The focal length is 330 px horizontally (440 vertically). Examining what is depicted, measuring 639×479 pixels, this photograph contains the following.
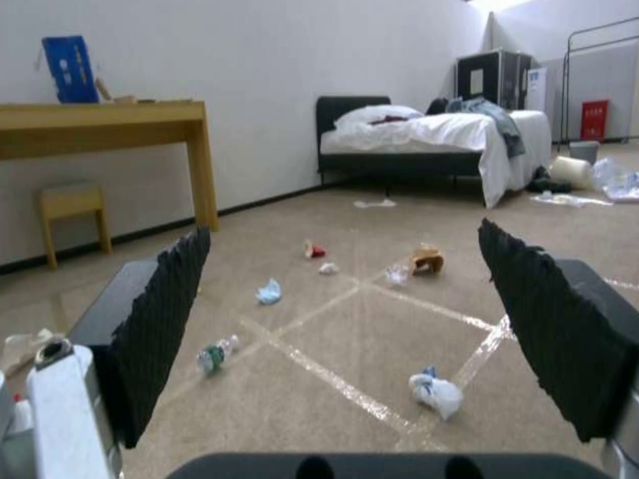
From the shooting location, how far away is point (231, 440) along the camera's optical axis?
831 mm

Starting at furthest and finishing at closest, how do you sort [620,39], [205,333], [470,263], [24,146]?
[620,39] → [24,146] → [470,263] → [205,333]

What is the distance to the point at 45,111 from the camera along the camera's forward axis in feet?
6.42

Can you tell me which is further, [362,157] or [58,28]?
[362,157]

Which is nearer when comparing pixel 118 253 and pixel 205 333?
pixel 205 333

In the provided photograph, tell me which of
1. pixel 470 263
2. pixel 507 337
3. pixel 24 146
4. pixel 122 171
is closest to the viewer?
pixel 507 337

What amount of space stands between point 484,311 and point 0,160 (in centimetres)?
288.2

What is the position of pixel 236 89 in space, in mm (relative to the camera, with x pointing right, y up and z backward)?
(-795, 1090, -3204)

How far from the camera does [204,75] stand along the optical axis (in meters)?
2.98

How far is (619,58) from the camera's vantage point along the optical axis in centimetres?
500.7

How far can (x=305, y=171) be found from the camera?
3852 mm

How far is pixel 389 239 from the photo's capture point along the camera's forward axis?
2.14 metres

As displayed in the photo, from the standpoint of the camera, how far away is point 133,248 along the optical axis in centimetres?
244.1

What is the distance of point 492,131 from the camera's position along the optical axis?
8.210ft

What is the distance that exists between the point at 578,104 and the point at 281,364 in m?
6.54

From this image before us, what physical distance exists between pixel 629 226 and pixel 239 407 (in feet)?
7.49

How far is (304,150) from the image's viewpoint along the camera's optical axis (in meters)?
3.82

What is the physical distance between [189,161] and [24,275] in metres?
1.27

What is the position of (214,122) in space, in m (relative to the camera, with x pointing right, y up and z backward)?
(-0.965, 0.819, -3.077)

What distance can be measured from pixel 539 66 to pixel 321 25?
4.47 metres

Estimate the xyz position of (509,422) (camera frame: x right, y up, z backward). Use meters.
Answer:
(0.457, -0.331, -0.796)

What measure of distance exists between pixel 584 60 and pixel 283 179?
523.5cm

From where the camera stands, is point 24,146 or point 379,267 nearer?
point 379,267
